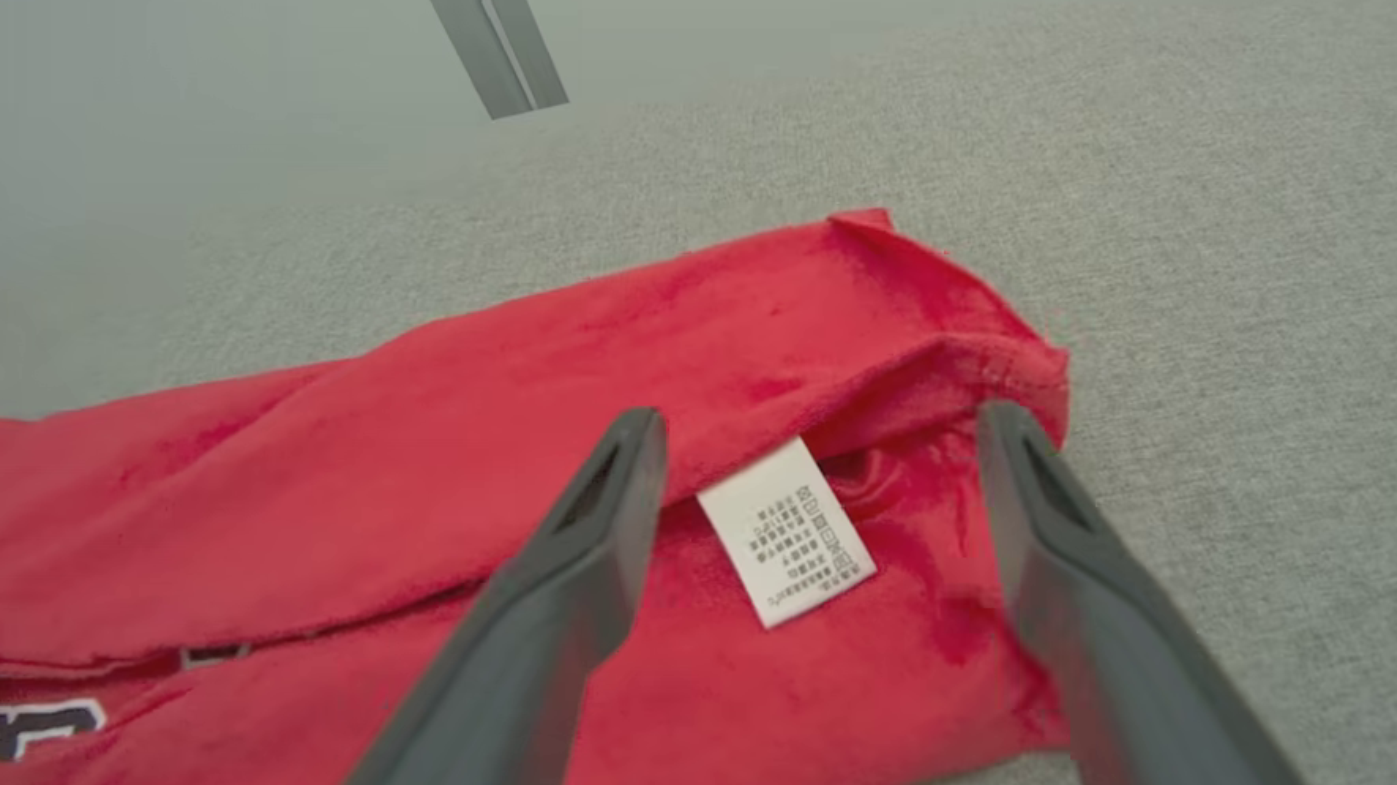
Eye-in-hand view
Q: How is the white care label positioned relative to the camera? Give its x, y, z in centimeters, where the axes are x forward, y right, z up.
A: 16.0, -0.3, -2.9
